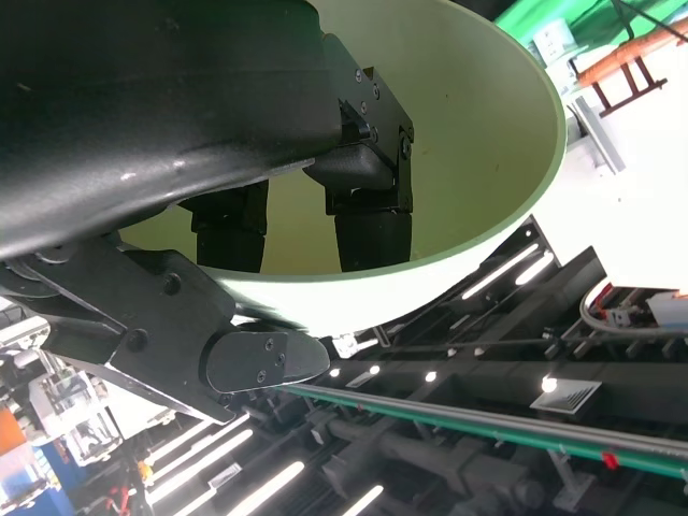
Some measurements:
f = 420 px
Query: Tell me how far into the scene the spot at (588,272) sits, measured from the camera. Reply in plain English.
Result: The spot at (588,272) lies at roughly 5.13 m from the camera.
Query: Which one is closer to the lens, the spot at (415,472) or the spot at (114,295), in this image? Reply in plain English.
Result: In the depth comparison of the spot at (415,472) and the spot at (114,295), the closer one is the spot at (114,295).
Query: Pick the nearer of the spot at (444,434) and the spot at (554,447). Reply in plain English.
Result: Between the spot at (554,447) and the spot at (444,434), the nearer to the camera turns out to be the spot at (554,447).
